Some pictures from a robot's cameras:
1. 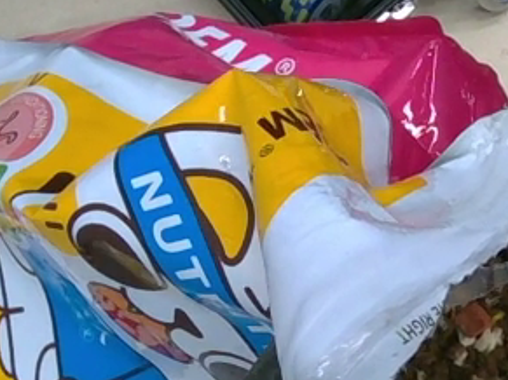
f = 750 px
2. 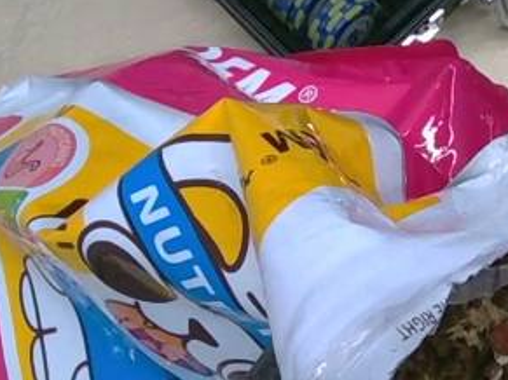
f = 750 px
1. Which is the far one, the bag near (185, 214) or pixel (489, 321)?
Pixel (489, 321).
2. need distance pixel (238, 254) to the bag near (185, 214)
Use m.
0.012m.
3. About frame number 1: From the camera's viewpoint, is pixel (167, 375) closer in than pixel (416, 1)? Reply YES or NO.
YES.
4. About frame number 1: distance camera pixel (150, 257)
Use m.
0.136m.
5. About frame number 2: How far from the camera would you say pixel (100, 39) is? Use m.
0.425m.
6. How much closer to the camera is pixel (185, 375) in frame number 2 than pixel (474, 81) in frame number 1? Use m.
0.024m.
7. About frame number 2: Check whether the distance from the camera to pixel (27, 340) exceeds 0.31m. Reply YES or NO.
NO.
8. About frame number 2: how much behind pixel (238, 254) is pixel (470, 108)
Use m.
0.045m.
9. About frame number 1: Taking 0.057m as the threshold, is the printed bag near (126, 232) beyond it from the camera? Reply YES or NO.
YES.
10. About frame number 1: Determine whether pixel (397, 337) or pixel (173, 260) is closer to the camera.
Pixel (397, 337).
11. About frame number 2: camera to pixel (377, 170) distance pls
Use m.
0.157m.
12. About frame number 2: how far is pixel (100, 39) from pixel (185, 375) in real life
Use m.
0.306m.
